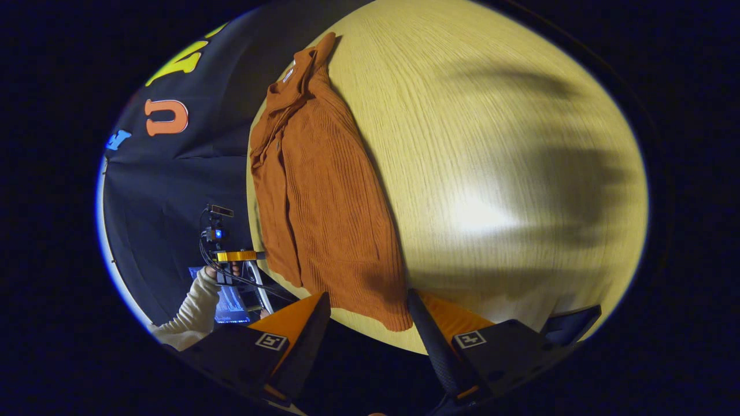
The distance between the lens and the garment at <324, 190> is 21 cm.
distance from the point at <497, 190> to the garment at <324, 190> is roughly 18 cm
distance from the point at <333, 305> to the point at <232, 185> is roughly 110 cm
The point at <526, 173> is at a depth of 8 cm.
The point at <333, 305> is at a depth of 22 cm.
